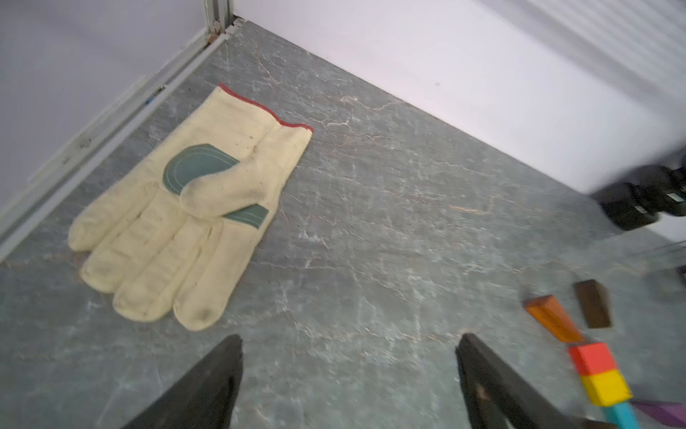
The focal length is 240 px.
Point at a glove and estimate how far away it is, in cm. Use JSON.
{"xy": [172, 246], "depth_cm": 20.9}
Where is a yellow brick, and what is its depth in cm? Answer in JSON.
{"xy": [606, 386], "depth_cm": 29.7}
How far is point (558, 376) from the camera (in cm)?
29.8
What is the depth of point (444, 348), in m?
0.265
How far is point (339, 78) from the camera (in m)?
0.426
